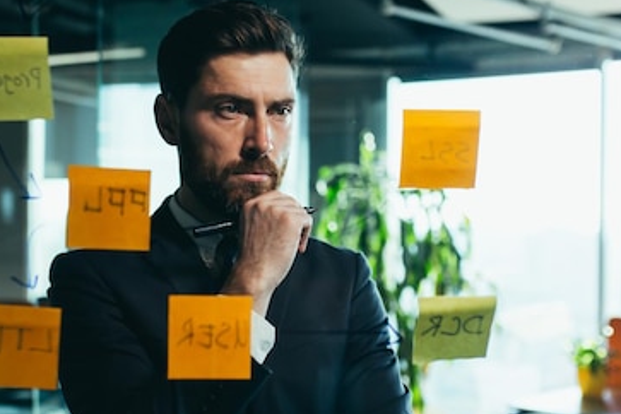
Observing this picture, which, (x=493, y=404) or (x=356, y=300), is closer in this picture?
(x=356, y=300)

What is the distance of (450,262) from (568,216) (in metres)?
0.47

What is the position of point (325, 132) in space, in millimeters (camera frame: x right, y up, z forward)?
(52, 252, 2968)

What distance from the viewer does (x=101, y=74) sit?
277 cm

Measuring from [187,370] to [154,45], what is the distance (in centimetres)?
195

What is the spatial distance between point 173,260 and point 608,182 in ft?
9.25

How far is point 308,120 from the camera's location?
2877 millimetres

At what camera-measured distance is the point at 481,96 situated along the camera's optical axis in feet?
5.86

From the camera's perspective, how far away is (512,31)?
353cm

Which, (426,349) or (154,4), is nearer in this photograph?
(426,349)

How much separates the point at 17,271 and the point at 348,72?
7.54ft

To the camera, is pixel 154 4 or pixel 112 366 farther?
pixel 154 4

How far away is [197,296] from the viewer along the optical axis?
3.39 feet

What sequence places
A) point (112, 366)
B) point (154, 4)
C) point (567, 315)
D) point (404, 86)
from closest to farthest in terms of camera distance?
point (112, 366) → point (404, 86) → point (154, 4) → point (567, 315)

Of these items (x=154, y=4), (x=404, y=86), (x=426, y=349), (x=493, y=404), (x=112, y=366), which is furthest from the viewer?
(x=154, y=4)

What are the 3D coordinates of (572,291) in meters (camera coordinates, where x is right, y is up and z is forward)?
(1.26, -0.41, 4.20)

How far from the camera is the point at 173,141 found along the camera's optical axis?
4.00ft

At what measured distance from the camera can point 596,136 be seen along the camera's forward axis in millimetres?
2306

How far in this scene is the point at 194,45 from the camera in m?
1.18

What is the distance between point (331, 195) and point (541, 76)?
3.94 feet

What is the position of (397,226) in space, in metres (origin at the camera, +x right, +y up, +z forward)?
(0.31, -0.07, 3.10)

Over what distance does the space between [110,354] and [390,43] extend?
203cm

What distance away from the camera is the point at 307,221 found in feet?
3.53
